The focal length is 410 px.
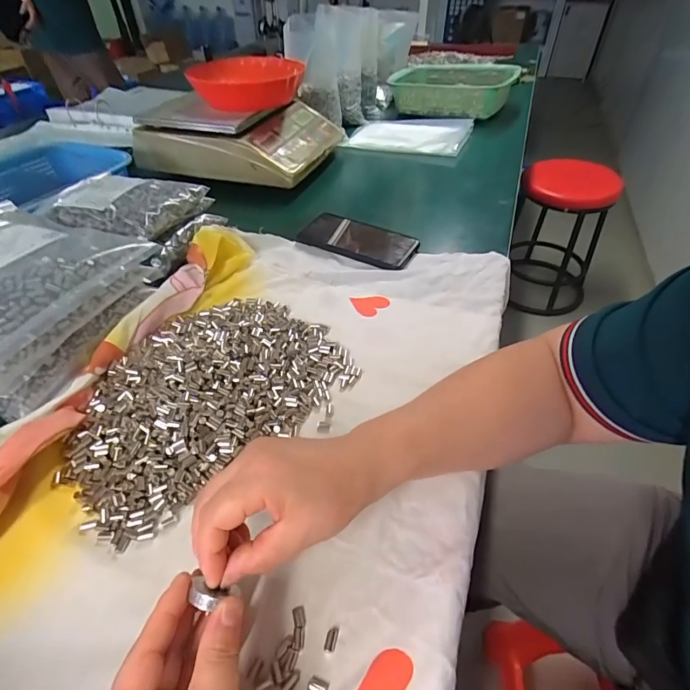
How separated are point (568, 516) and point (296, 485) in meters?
0.35

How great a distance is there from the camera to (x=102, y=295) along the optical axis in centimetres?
41.3

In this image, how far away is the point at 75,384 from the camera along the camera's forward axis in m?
0.38

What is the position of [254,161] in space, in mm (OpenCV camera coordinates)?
(-151, -304, 684)

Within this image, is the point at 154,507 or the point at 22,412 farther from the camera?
the point at 22,412

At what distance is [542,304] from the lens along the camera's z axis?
5.275ft

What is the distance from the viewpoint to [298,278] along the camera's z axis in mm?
522

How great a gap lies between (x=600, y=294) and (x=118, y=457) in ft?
6.64

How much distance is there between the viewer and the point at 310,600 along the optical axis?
26.8cm

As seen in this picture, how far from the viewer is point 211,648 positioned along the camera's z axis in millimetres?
204

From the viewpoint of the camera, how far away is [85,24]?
202.0 cm

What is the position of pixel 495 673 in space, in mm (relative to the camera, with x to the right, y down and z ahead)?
(293, 640, 805)

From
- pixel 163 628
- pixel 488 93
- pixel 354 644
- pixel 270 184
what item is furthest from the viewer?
pixel 488 93

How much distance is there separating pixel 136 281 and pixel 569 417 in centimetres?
43.7

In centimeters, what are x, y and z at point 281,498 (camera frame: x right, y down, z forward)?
(-3.5, 8.3, 22.5)

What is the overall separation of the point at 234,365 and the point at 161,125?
546 mm

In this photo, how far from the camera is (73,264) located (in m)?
0.39

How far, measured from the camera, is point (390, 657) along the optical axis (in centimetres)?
24.3

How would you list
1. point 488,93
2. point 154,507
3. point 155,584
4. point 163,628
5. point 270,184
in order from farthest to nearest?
point 488,93
point 270,184
point 154,507
point 155,584
point 163,628

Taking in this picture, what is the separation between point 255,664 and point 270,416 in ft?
0.58

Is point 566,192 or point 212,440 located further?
point 566,192

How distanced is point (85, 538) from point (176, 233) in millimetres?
354

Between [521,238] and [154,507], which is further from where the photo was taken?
[521,238]
